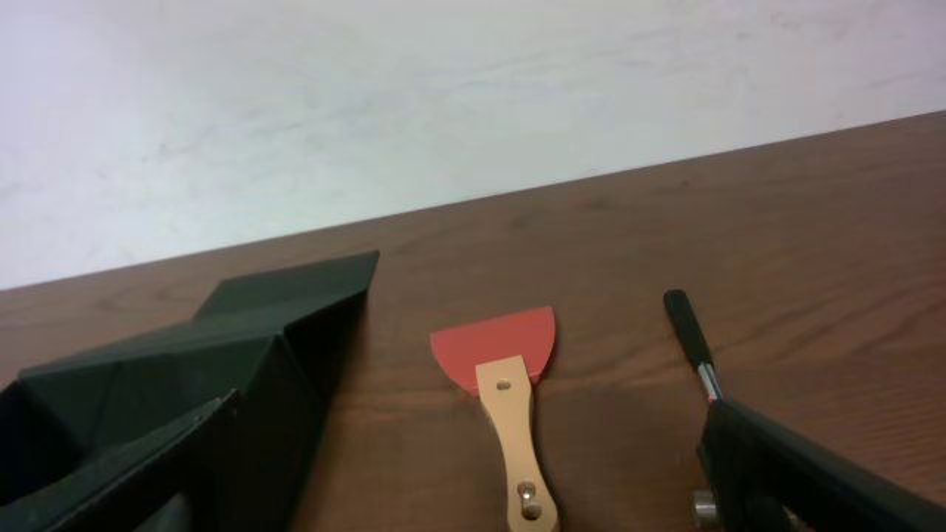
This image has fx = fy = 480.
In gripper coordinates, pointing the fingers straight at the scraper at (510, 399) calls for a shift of 2.5 cm to the right and 13.3 cm down.
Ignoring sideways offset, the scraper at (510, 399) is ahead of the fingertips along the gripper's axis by 16.9 cm.
